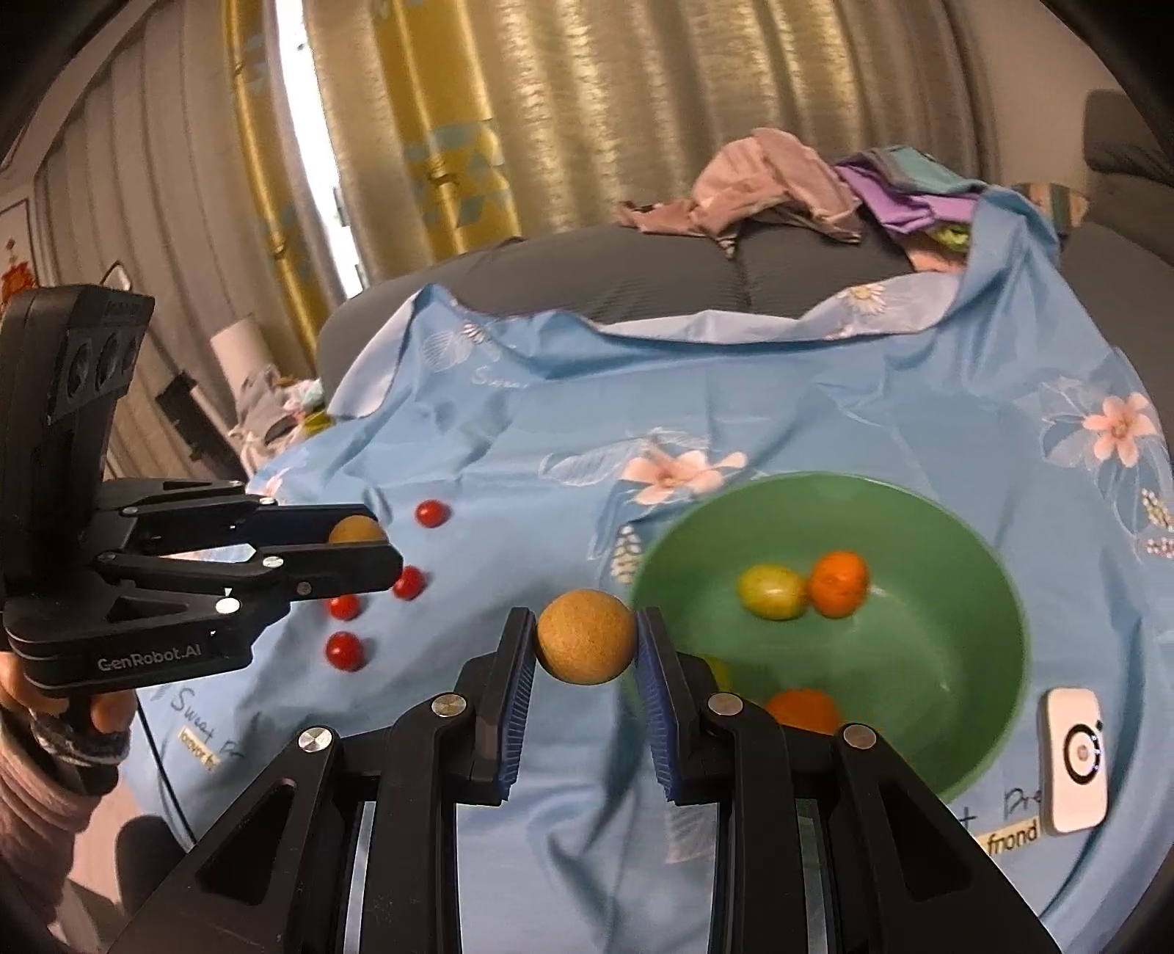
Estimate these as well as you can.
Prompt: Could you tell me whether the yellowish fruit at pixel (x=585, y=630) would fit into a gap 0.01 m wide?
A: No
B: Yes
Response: A

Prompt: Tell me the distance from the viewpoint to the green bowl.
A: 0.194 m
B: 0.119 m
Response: A

